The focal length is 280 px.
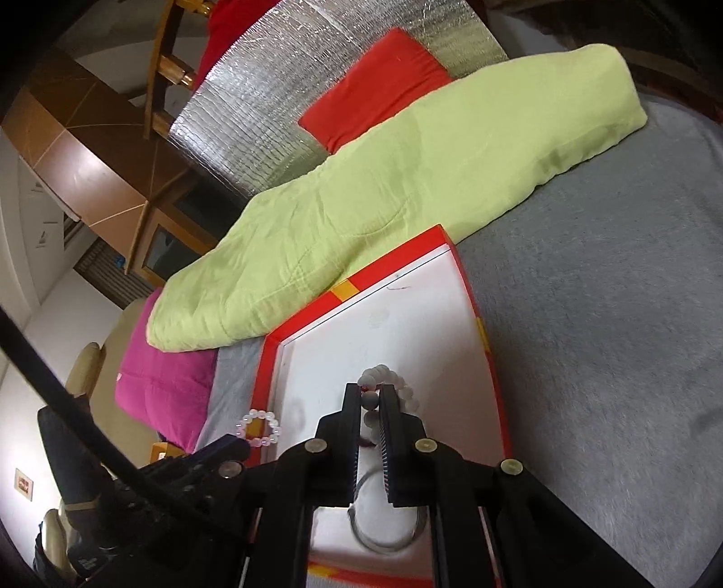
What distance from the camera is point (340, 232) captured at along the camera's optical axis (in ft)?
0.970

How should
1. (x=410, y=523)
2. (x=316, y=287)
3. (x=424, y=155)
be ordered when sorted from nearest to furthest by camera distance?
(x=410, y=523), (x=424, y=155), (x=316, y=287)

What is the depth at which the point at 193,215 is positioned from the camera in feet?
2.513

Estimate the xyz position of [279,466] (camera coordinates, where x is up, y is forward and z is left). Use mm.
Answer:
(-42, 69, 25)

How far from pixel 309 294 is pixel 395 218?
138 millimetres

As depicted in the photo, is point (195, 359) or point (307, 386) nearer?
point (307, 386)

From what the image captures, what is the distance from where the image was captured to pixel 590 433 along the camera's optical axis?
102 millimetres

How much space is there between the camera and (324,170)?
497 millimetres

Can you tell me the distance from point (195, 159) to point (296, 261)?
32.24 inches

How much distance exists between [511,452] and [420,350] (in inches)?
4.13

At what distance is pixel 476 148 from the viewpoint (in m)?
0.218

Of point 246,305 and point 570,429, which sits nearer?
point 570,429

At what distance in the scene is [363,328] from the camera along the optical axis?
0.885 ft

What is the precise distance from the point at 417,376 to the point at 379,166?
23.7cm

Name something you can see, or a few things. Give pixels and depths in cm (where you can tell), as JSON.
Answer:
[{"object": "red-rimmed white tray", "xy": [465, 276]}, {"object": "silver bangle", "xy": [384, 533]}, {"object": "lime-green folded blanket", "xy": [384, 194], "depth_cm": 28.0}, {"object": "white beaded bracelet", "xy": [384, 372]}]

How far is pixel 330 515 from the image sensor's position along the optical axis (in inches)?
6.98

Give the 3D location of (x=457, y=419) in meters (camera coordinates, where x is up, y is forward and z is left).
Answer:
(-0.063, 0.158, -0.057)

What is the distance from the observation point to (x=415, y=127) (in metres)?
0.274
